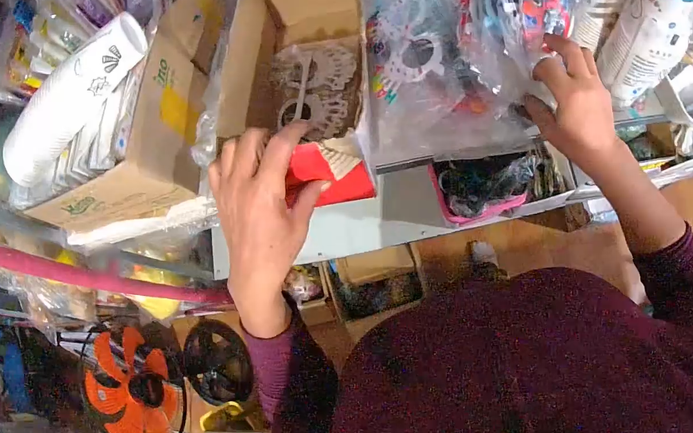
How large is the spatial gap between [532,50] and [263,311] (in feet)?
1.173

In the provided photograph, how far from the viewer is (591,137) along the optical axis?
10.12 inches

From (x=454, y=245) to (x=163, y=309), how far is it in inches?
42.41

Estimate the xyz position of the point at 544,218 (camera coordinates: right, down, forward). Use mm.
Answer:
(759, 14, 1205)

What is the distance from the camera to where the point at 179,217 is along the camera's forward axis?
41.7 centimetres

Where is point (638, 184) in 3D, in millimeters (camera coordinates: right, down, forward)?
(285, -30, 259)

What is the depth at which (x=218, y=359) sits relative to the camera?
1.327 meters

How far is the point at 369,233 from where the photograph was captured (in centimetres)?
89.4

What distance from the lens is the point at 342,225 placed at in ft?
2.988

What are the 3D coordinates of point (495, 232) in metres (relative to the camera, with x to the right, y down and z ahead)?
(0.590, 0.070, 1.312)

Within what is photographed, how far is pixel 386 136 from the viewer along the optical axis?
0.394 metres

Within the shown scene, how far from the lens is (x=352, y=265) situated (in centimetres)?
105.3

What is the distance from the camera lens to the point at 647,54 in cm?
23.7

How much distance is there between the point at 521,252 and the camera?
4.332 ft
